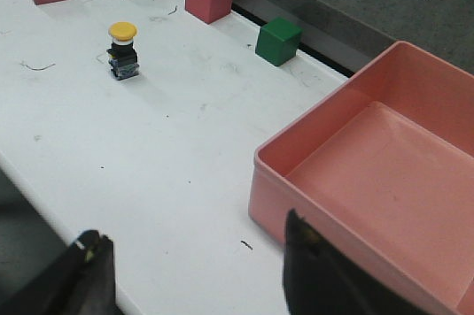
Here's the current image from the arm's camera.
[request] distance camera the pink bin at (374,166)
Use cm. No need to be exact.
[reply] 56
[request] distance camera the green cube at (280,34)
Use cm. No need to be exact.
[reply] 66
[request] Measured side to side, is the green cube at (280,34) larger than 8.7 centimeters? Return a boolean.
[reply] False
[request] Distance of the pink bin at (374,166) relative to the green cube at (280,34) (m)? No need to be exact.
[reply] 0.24
